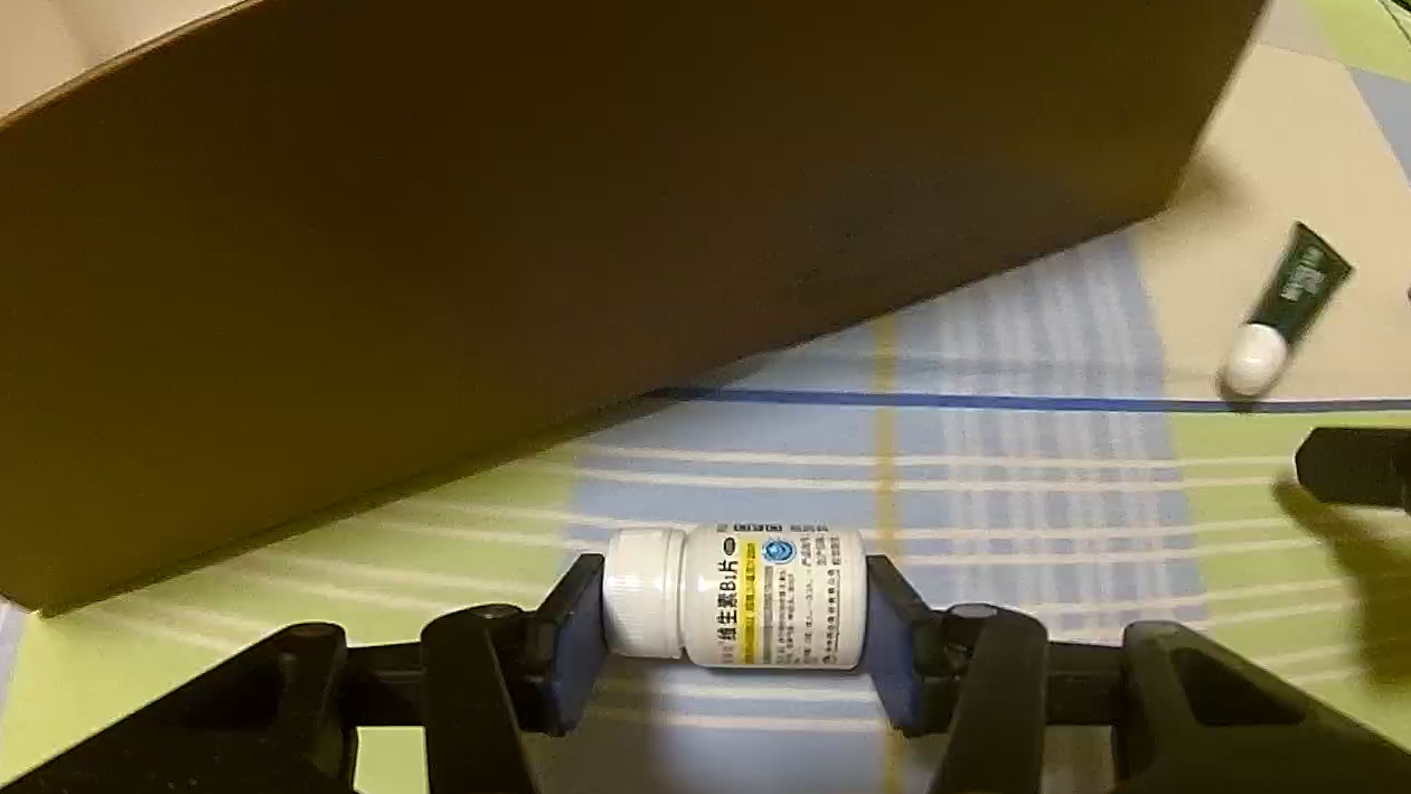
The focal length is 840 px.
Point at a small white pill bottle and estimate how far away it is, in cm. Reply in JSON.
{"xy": [716, 592], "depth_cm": 13.6}
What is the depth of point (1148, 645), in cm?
8.7
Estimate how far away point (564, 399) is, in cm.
17.3
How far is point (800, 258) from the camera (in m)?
0.166
